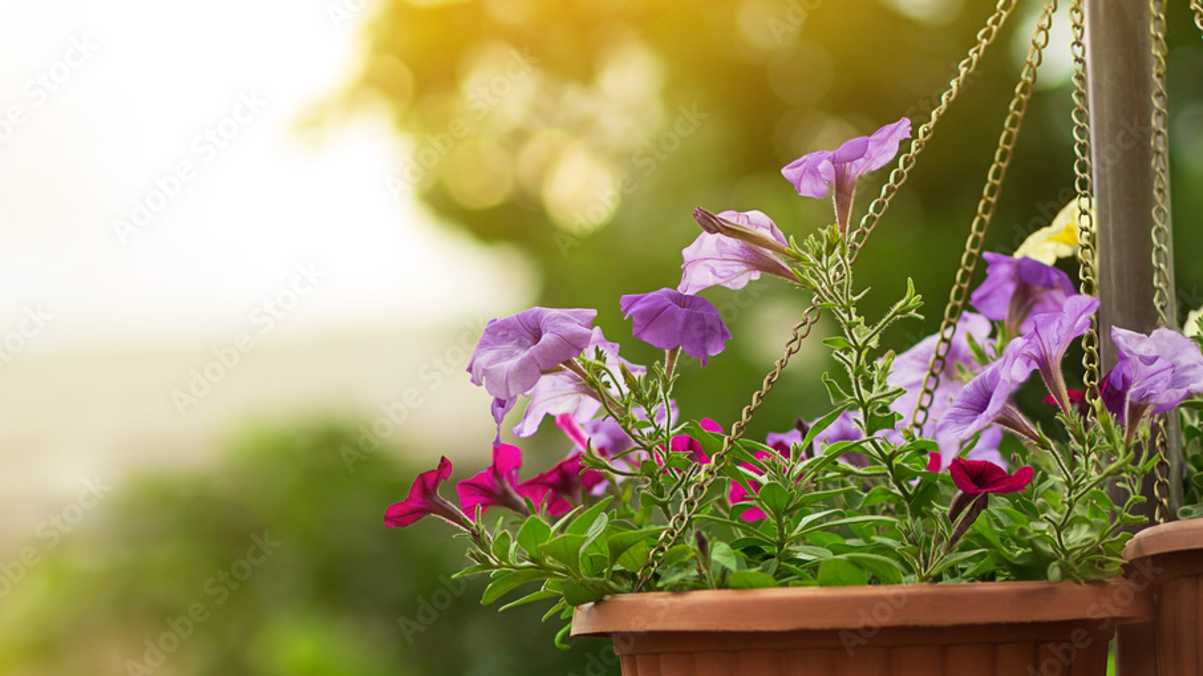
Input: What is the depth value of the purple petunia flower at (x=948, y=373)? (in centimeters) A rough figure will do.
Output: 88
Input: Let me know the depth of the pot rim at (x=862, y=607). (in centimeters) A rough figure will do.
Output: 63
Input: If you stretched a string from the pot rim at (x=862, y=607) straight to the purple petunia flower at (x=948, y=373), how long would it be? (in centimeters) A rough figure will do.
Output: 28
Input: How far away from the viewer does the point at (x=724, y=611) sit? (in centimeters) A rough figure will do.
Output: 65
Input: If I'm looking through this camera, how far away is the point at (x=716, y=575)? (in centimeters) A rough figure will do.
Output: 67
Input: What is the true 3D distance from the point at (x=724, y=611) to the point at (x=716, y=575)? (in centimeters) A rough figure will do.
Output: 3
